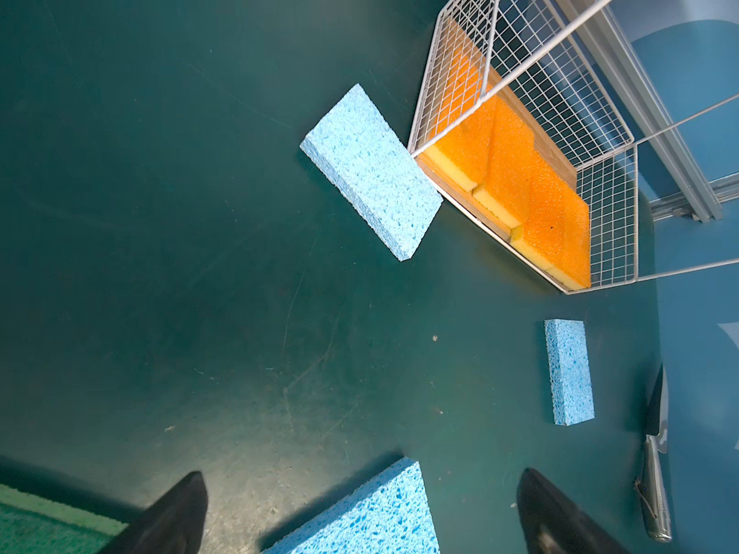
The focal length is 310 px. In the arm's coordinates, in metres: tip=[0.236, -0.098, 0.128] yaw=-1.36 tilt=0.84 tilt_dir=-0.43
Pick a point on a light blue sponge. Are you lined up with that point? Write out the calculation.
Light blue sponge: pixel (354, 147)
Spot straight below the gripper: (258, 411)
Gap right in the picture ≈ 0.057 m
Gap up in the picture ≈ 0.178 m
Picture right, in the arm's axes = (cos(yaw), sin(yaw)) = (cos(-1.36), sin(-1.36)) = (0.209, -0.978)
Picture up, in the arm's axes = (-sin(yaw), cos(yaw)) = (0.978, 0.209)
Move = gap right * picture right + gap up * picture up = 0.057 * (0.209, -0.978) + 0.178 * (0.978, 0.209) = (0.186, -0.019) m
Goal = tip + move = (0.236, -0.098) + (0.186, -0.019) = (0.422, -0.117) m
Distance to move = sqrt(0.186^2 + (-0.019)^2) = 0.187 m
Lined up (within 0.02 m)? 0.187 >= 0.02, so no
